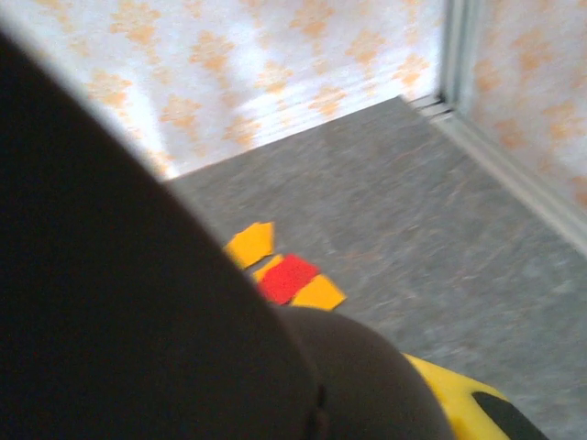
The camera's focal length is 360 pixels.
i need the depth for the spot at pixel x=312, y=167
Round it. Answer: 52 cm
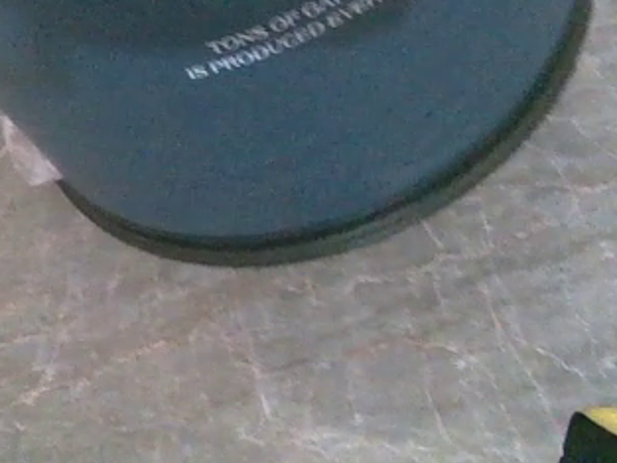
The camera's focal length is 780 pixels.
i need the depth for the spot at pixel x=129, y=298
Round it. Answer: 28 cm
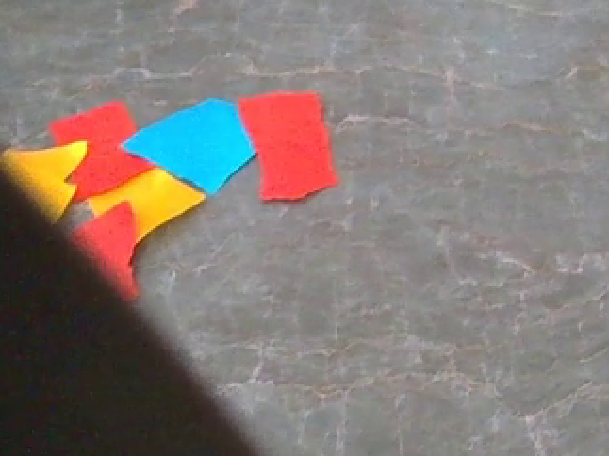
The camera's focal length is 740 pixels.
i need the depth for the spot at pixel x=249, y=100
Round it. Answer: 40 cm
